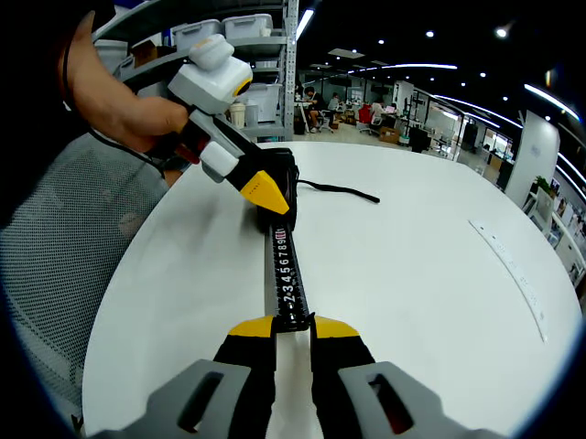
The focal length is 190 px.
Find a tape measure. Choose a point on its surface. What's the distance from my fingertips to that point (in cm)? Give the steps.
Where the fingertips would meet: pixel (301, 314), depth ≈ 12.5 cm
Tape measure: pixel (291, 311), depth ≈ 12.3 cm
Forward = object depth − fingertip depth = 12.3 − 12.5 = -0.2 cm
Right of the fingertips ≈ -0.7 cm
Down from the fingertips ≈ -0.3 cm
Total distance = √(forward² + right² + down²) = √((-0.2)² + (-0.7)² + (-0.3)²) = 0.8 cm
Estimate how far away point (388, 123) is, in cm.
395.7
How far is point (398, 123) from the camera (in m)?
3.800
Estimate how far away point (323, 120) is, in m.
4.009
